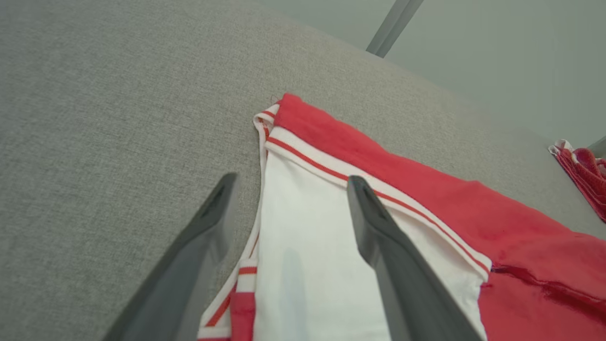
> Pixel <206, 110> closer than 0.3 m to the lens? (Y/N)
Y
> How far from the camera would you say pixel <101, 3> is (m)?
0.206
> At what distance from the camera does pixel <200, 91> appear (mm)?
188
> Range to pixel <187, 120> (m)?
0.169
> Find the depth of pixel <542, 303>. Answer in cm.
20.7
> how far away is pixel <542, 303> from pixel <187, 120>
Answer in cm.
29.4
